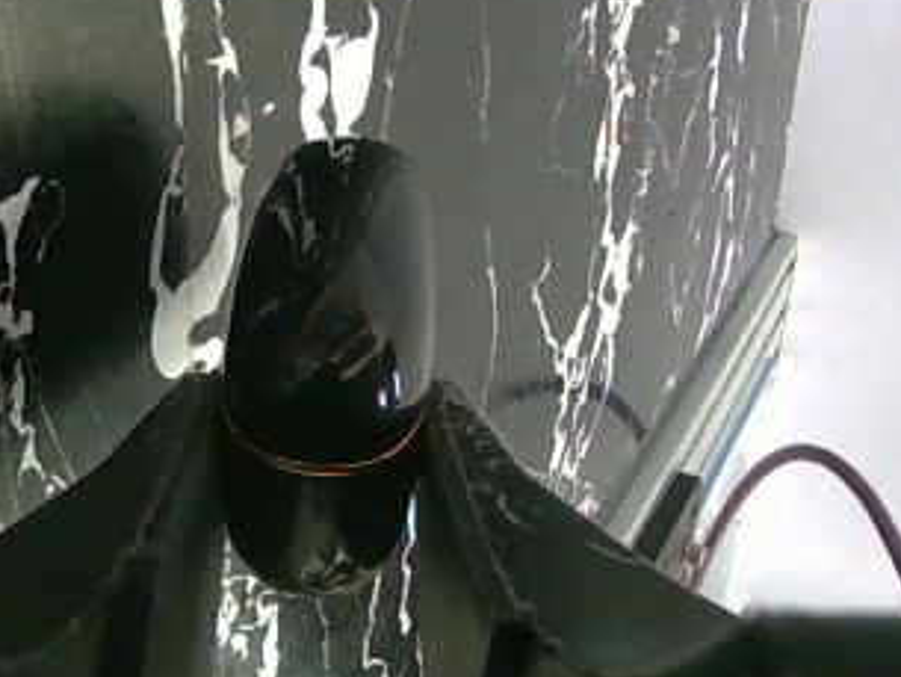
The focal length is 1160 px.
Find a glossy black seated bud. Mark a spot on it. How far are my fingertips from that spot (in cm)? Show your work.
Where the fingertips would meet: pixel (314, 400), depth ≈ 14.9 cm
Glossy black seated bud: pixel (335, 297), depth ≈ 12.7 cm
Forward = object depth - fingertip depth = 12.7 - 14.9 = -2.2 cm
Right of the fingertips ≈ 0.3 cm
Down from the fingertips ≈ -1.4 cm
Straight-line distance = √(forward² + right² + down²) = √((-2.2)² + 0.3² + (-1.4)²) = 2.6 cm
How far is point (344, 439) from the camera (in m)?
0.13
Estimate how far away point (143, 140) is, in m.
0.15
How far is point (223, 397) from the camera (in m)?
0.13
